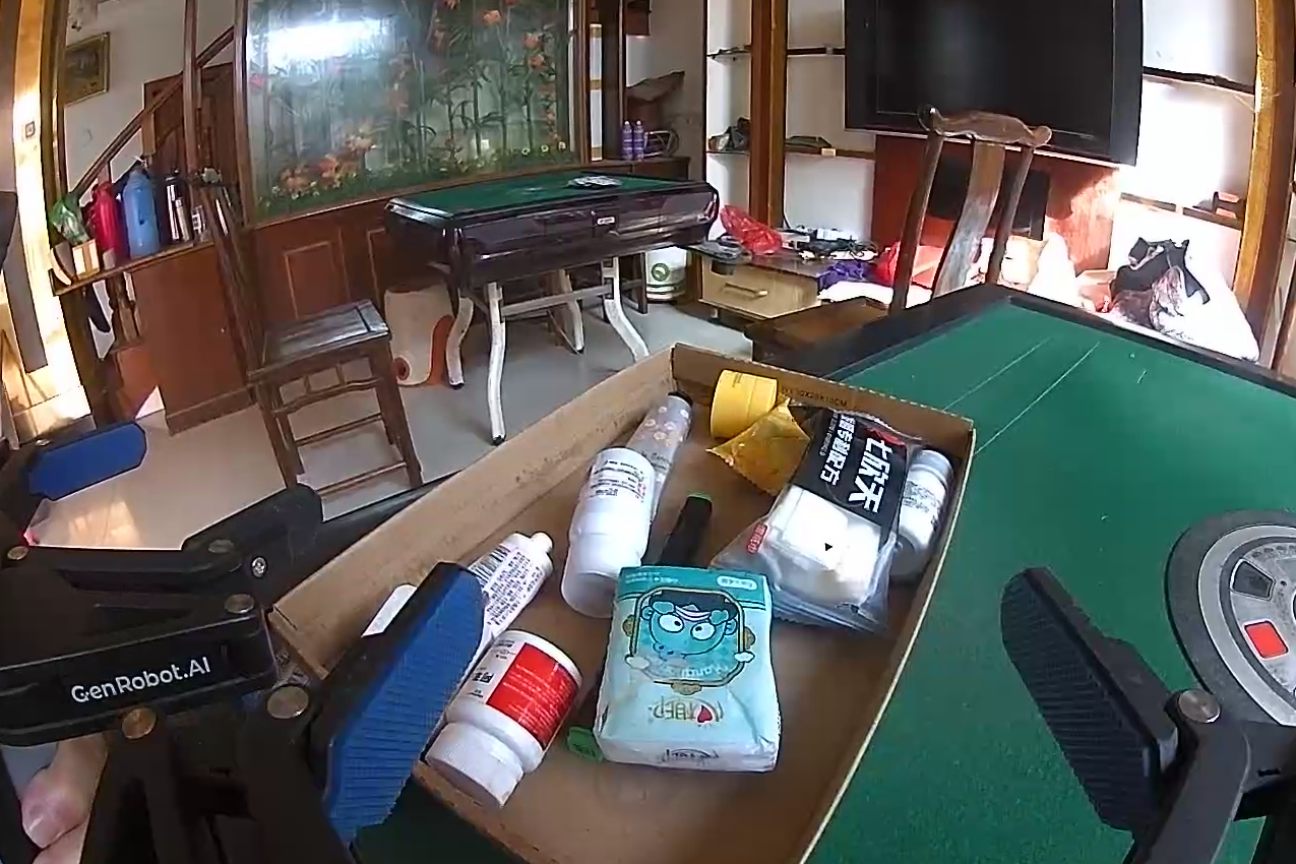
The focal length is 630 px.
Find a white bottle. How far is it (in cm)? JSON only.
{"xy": [608, 538], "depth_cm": 24.1}
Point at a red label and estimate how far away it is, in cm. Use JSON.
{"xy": [535, 689], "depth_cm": 17.2}
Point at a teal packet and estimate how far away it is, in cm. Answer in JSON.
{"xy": [687, 689], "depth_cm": 17.4}
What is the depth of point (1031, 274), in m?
2.045
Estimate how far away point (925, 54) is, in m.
2.090
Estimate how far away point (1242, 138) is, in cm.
146.3
